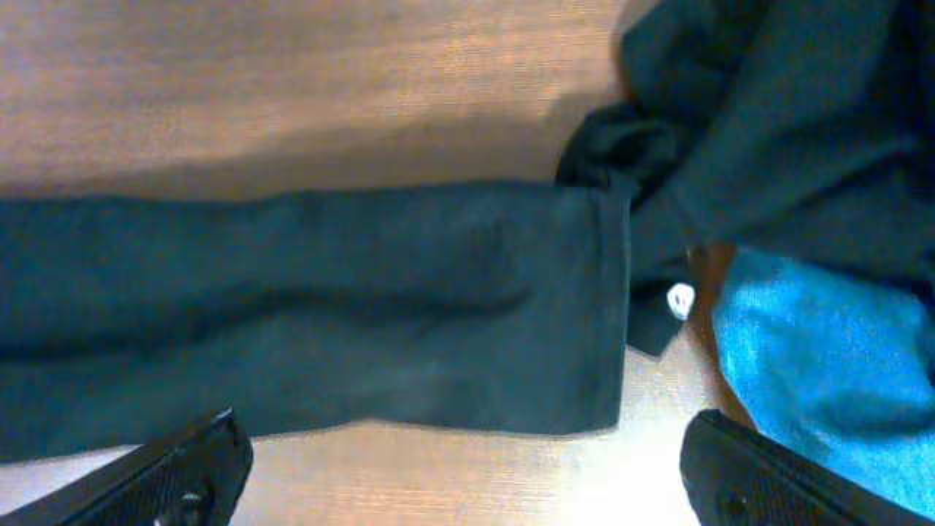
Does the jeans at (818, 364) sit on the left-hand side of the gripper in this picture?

No.

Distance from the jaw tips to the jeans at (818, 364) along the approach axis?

10.6 centimeters in the pointing direction.

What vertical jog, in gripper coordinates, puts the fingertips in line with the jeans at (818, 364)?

Go 6.1 centimeters down.

